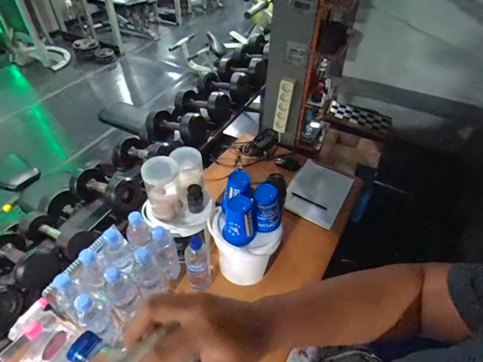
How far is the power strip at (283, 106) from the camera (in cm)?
142.0
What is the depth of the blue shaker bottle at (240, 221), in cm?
78.3
